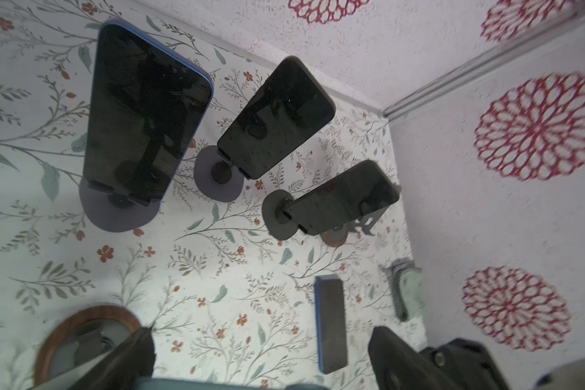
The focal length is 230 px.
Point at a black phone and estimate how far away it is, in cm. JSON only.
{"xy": [359, 191], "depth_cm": 29.9}
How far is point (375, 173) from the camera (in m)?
0.277
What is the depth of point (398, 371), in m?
0.079
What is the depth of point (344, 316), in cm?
42.8
